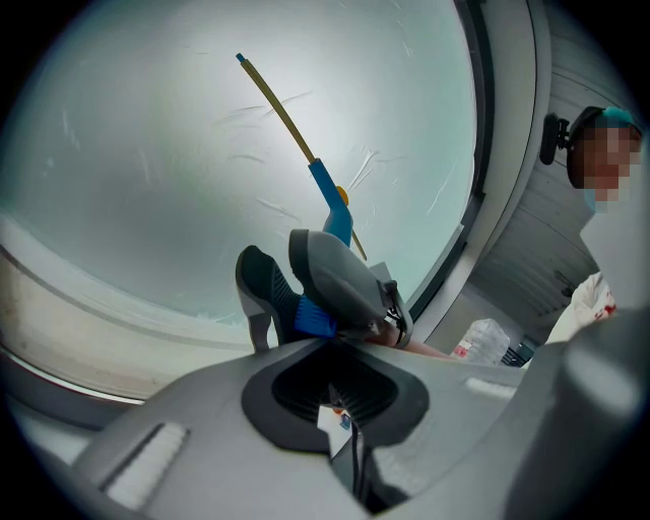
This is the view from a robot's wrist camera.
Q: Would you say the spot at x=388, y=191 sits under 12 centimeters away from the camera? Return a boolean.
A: false
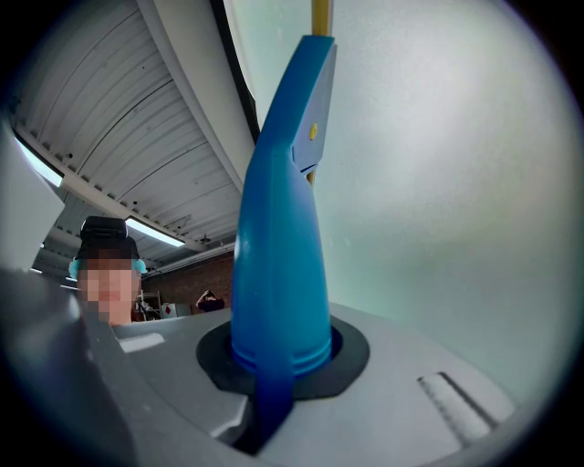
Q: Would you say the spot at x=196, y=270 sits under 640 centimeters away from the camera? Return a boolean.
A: true
